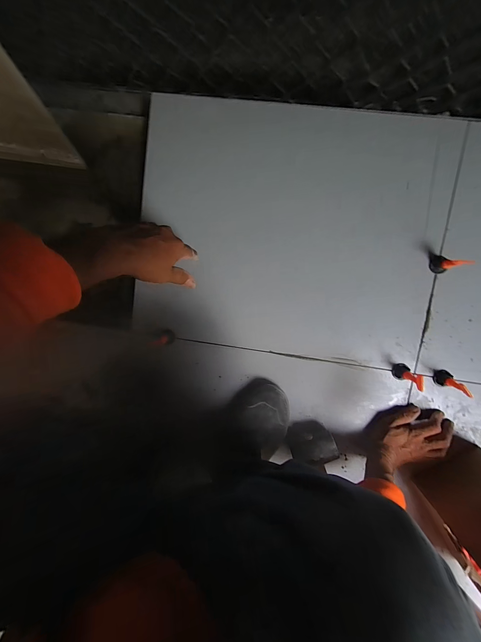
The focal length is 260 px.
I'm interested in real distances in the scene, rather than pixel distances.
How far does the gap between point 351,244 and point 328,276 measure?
7.3 centimetres

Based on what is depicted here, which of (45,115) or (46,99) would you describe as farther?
(46,99)

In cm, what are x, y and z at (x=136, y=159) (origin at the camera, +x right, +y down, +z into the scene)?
(-23.3, -36.1, 58.0)

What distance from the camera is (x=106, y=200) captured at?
0.585 metres

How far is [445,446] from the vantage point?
0.494 meters

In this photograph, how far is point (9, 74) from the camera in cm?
41.8

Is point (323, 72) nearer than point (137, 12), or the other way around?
point (137, 12)

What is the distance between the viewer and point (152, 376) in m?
0.529

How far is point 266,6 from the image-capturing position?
1.330 feet

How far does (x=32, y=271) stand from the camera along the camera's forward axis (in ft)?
0.681

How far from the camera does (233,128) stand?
502mm

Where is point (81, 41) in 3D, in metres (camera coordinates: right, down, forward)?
(-0.306, -0.538, 0.499)

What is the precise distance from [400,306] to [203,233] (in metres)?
0.425

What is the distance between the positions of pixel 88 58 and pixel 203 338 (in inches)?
24.54

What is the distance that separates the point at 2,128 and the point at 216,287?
1.764 ft

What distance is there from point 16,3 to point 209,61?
328 millimetres

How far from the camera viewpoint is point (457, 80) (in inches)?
18.92

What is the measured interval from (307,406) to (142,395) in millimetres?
340

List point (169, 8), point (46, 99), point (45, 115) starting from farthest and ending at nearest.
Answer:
point (46, 99) > point (45, 115) > point (169, 8)

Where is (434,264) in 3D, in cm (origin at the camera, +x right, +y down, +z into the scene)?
(37.4, -11.0, 50.1)

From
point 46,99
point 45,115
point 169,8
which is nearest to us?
point 169,8

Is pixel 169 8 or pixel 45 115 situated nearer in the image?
pixel 169 8

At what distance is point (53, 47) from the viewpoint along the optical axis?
50.4cm
